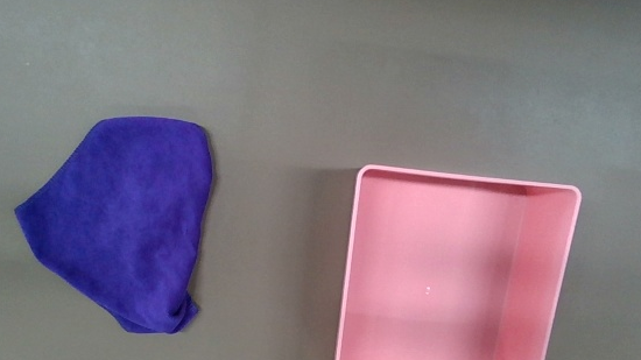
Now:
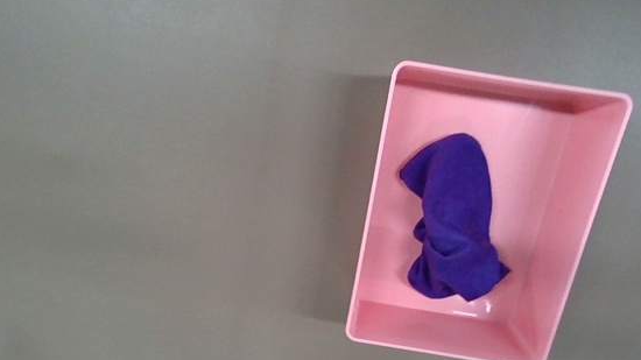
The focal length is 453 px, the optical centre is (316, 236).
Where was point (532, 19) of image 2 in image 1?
[481, 112]
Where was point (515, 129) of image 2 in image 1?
[475, 214]
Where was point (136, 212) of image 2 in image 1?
[102, 315]
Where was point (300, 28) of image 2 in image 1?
[262, 128]
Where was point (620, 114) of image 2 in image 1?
[572, 202]
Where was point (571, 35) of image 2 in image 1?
[518, 125]
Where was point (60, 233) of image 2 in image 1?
[18, 342]
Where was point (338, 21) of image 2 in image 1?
[299, 120]
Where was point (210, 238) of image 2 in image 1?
[181, 336]
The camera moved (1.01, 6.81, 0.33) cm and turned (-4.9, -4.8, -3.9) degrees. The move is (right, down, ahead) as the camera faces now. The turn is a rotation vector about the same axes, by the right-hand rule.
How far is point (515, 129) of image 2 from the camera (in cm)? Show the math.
In image 1: (475, 214)
Lens distortion: small
Without the rotation = (475, 214) rotated by (4.9, 4.8, 3.9) degrees = (523, 186)
Shift in y = 186 - 129 = 57 px
Pixels from centre = 186 - 236 = -50 px
Depth = (focal length * move down - pixels from centre * move ahead) / shift = (453 * 6.81 - (-50) * 0.33) / 57 = (3084.93 - (-16.5)) / 57 = 3101.43 / 57 = 54.4 cm
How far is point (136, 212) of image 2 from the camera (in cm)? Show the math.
In image 1: (102, 315)
Lens distortion: small
Without the rotation = (102, 315) rotated by (4.9, 4.8, 3.9) degrees = (145, 261)
Shift in y = 261 - 212 = 49 px
Pixels from centre = 261 - 236 = 25 px
Depth = (focal length * move down - pixels from centre * move ahead) / shift = (453 * 6.81 - 25 * 0.33) / 49 = (3084.93 - 8.25) / 49 = 3076.68 / 49 = 62.8 cm
